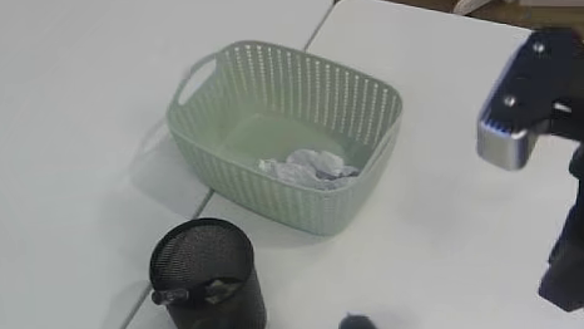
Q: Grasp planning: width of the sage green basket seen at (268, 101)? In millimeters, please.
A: 171 mm
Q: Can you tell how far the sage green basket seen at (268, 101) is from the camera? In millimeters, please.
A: 695 mm
